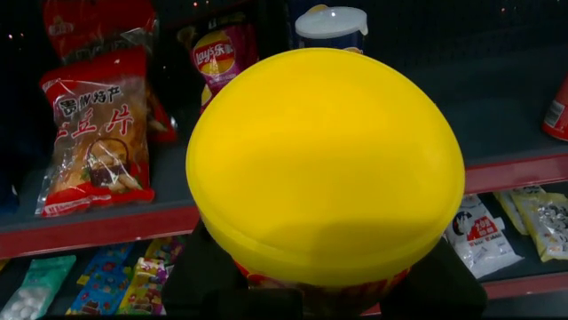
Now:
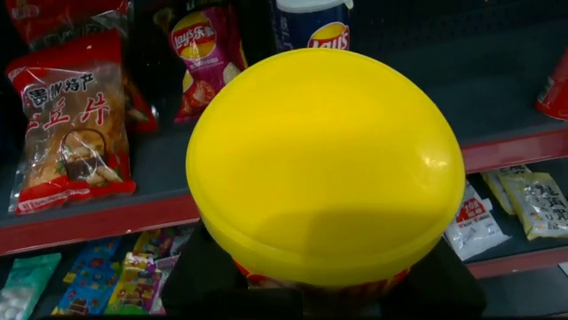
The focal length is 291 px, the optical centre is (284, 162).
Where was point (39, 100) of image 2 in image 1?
[68, 110]
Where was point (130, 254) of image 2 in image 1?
[141, 259]
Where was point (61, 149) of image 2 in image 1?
[87, 157]
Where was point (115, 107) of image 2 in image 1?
[138, 118]
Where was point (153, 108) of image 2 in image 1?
[172, 119]
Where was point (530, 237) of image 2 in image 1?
[544, 259]
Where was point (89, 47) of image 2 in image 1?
[116, 62]
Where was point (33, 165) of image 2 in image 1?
[60, 171]
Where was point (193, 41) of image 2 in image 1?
[213, 58]
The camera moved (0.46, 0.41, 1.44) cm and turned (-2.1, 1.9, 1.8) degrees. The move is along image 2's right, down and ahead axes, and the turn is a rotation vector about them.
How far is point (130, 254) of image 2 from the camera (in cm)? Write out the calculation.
Same point in image 1: (141, 259)
Lens distortion: small
Without the rotation = (141, 259) rotated by (2.1, -1.9, -1.8) degrees = (134, 253)
Parallax in x = 134 − 130 = 4 px, too small to triangulate
Depth by eye ≈ 75.1 cm
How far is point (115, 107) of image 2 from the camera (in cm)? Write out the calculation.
Same point in image 1: (138, 118)
Lens distortion: small
Without the rotation = (138, 118) rotated by (2.1, -1.9, -1.8) degrees = (123, 111)
Parallax in x = 123 − 115 = 8 px, too small to triangulate
Depth by eye ≈ 42.3 cm
